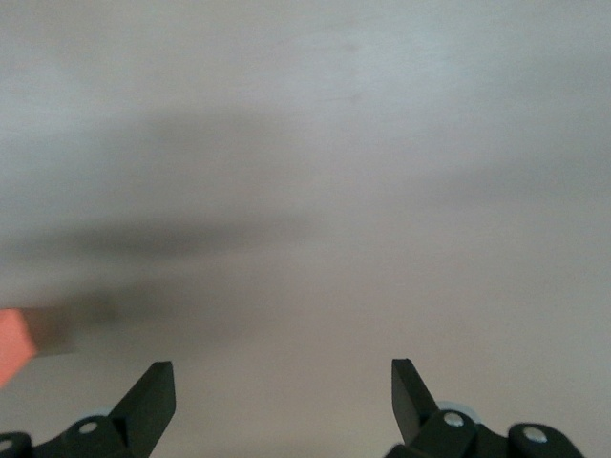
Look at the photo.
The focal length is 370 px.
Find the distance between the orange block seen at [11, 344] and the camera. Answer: About 419 millimetres from the camera.
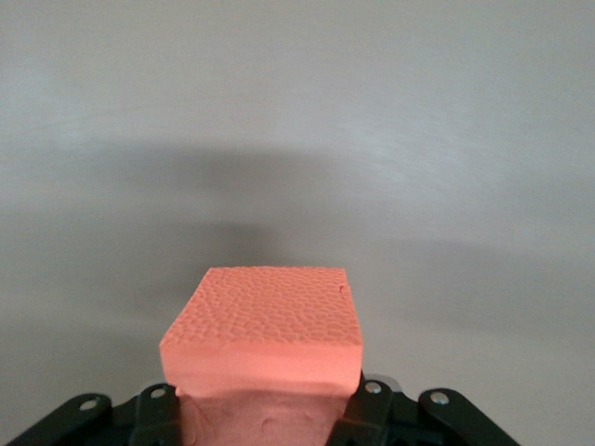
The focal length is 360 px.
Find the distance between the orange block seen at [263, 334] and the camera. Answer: About 110 millimetres from the camera.
